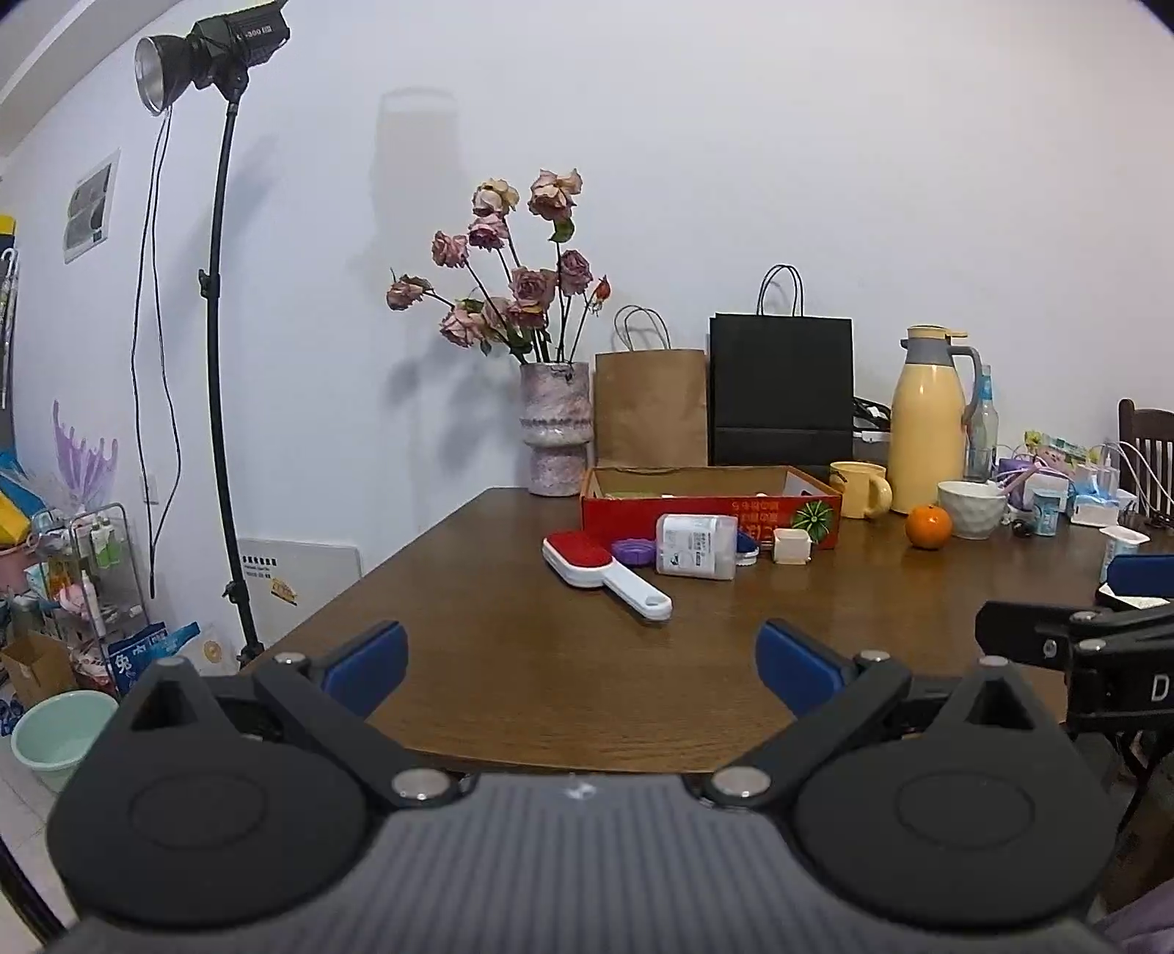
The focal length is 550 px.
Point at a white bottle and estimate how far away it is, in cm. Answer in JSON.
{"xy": [695, 544], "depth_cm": 56.0}
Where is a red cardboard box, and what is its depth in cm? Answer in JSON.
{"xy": [621, 501], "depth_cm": 64.7}
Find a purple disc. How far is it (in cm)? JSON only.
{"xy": [629, 551], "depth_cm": 61.2}
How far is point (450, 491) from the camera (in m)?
1.141
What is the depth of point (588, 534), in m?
0.659
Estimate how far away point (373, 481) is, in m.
1.165
